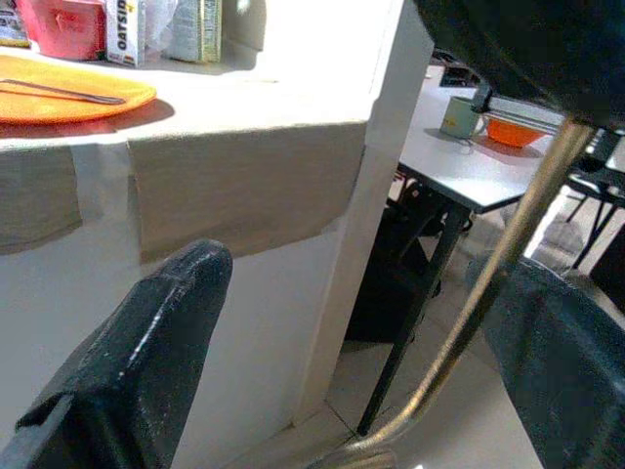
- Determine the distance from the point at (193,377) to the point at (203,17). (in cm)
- Straight line: 71.7 cm.
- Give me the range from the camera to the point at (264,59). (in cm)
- About 70.6 cm from the camera.
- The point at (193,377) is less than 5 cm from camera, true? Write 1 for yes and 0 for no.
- 0
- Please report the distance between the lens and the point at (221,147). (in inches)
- It's about 16.2 in away.
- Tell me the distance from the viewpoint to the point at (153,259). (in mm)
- That's 442 mm.
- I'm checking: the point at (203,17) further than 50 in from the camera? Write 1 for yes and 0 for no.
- 0
